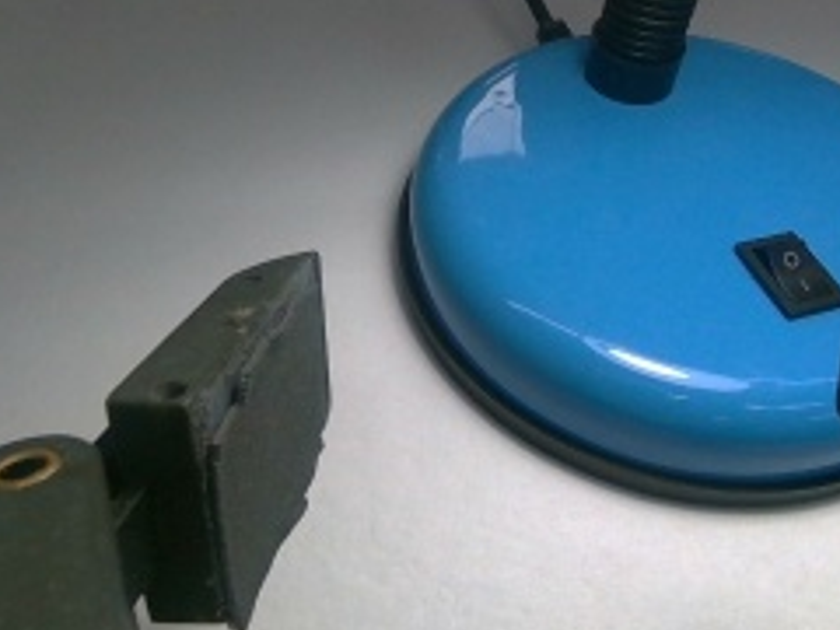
### Would you mind estimating how wide the small black rocker switch is, in metres?
0.019 m.

